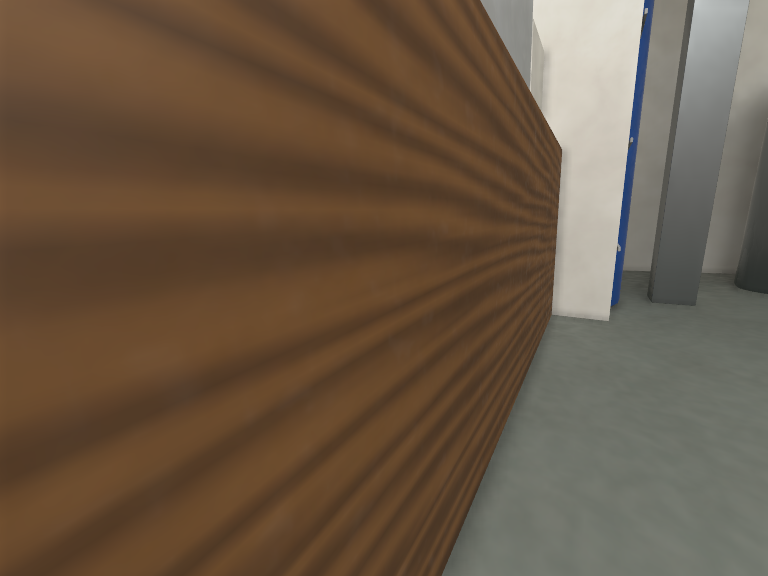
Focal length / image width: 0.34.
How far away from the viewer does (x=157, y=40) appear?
12.0 cm

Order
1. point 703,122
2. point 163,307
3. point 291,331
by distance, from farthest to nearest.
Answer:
point 703,122
point 291,331
point 163,307

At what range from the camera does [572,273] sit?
1.487 meters

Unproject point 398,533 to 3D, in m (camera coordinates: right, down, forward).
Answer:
(0.016, 0.279, 0.326)

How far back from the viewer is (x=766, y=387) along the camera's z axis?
33.70 inches

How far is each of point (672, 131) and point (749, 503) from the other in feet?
6.023

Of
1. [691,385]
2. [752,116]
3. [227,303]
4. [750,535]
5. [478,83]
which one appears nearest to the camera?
[227,303]

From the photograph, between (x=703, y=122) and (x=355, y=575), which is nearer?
(x=355, y=575)

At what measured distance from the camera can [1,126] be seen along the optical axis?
91 mm

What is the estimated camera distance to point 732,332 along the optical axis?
1.229m

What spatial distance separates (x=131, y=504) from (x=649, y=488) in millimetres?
840

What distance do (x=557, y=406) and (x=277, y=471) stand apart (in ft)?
2.935

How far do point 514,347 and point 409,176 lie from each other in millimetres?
670

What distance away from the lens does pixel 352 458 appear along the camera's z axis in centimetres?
24.7

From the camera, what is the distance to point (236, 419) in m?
0.160

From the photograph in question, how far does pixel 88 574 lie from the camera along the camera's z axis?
0.115 meters

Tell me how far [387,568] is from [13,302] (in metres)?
0.391

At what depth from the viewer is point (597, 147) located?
1325mm

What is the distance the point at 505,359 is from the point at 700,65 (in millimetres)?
1886

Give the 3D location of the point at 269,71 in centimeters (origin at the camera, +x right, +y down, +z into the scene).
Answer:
(-6.4, -12.2, 16.1)

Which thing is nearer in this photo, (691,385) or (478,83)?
(478,83)

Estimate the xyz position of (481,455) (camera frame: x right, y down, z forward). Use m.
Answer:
(0.203, 0.348, 0.596)
